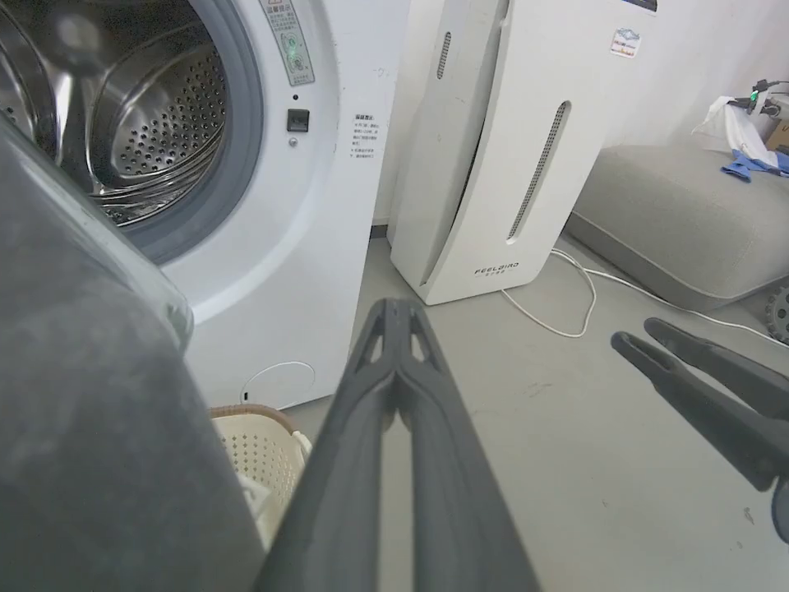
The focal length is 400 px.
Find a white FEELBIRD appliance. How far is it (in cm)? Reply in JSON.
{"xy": [535, 62], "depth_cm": 65.2}
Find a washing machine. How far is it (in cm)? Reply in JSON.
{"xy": [202, 105], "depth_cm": 63.2}
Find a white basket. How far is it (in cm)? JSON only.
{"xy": [265, 445], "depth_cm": 51.4}
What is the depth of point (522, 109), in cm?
69.7
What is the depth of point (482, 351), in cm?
89.9
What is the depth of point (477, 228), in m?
0.848
